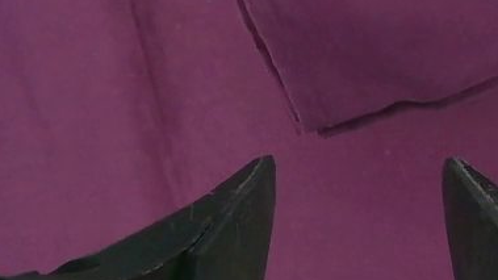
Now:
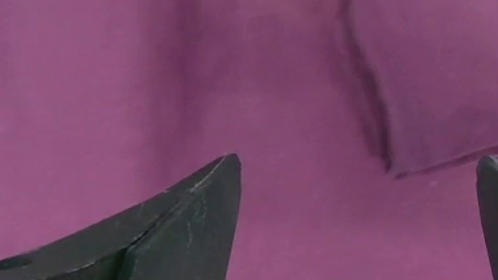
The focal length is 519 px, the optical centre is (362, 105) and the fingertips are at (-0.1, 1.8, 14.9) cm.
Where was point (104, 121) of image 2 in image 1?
[103, 129]
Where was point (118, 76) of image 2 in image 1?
[105, 91]
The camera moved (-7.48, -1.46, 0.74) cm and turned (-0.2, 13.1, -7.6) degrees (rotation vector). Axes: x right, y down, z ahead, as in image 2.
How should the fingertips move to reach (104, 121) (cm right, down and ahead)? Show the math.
Match in image 1: (103, 129)
Lens distortion: small
Without the rotation = (103, 129) rotated by (0.2, -13.1, 7.6) degrees = (-68, 82)
Shift in x = -68 - 104 = -172 px
Pixels from centre = -68 - 362 = -430 px
Depth = (focal length * move right - pixels from centre * move ahead) / shift = (519 * (-7.48) - (-430) * 0.74) / (-172) = (-3882.12 - (-318.2)) / (-172) = -3563.92 / (-172) = 20.7 cm
Right of the camera = (x - centre x) * depth / focal length = (104 - 362) * 20.7 / 519 = -10.3 cm
Down from the camera = (y - centre y) * depth / focal length = (121 - 105) * 20.7 / 519 = 0.6 cm
Offset = (right, down, depth) - fingertips = (-10.3, 0.6, 20.7) - (-0.1, 1.8, 14.9) = (-10.2, -1.2, 5.8) cm
Is that point where the fingertips would close? no
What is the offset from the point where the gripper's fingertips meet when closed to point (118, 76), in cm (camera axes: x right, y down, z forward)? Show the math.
Match in image 1: (105, 91)
Lens distortion: small
Without the rotation = (105, 91) rotated by (0.2, -13.1, 7.6) degrees = (-59, 39)
Shift in x = -59 - 118 = -177 px
Pixels from centre = -59 - 362 = -421 px
Depth = (focal length * move right - pixels from centre * move ahead) / shift = (519 * (-7.48) - (-421) * 0.74) / (-177) = (-3882.12 - (-311.54)) / (-177) = -3570.58 / (-177) = 20.2 cm
Right of the camera = (x - centre x) * depth / focal length = (118 - 362) * 20.2 / 519 = -9.5 cm
Down from the camera = (y - centre y) * depth / focal length = (76 - 105) * 20.2 / 519 = -1.1 cm
Offset = (right, down, depth) - fingertips = (-9.5, -1.1, 20.2) - (-0.1, 1.8, 14.9) = (-9.4, -2.9, 5.3) cm
Is that point where the fingertips would close? no
